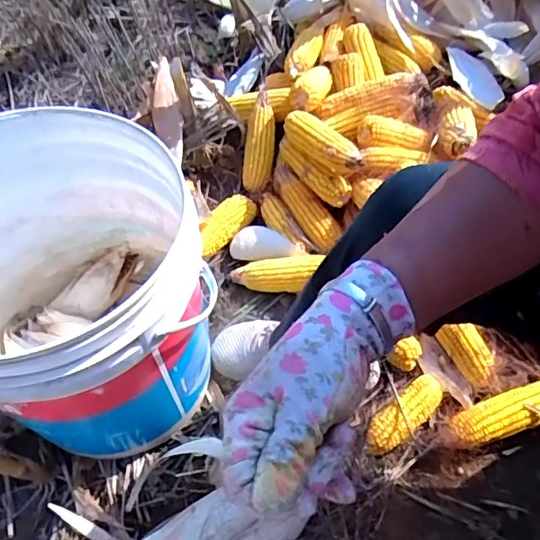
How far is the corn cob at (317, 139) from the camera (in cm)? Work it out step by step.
Edge pixels: (286, 117), (359, 169)
True size ≈ 14.8 cm
Apparent size = √((359 − 286)² + (169 − 117)²) = 90 px
Focal length ≈ 520 px
Depth = focal length × true size / apparent size = 520 × 14.8 / 90 = 85.5 cm
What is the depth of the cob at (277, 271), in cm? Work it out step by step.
Edge pixels: (229, 275), (318, 267)
True size ≈ 14.6 cm
Apparent size = √((318 − 229)² + (275 − 267)²) = 89 px
Depth = focal length × true size / apparent size = 520 × 14.6 / 89 = 85.3 cm
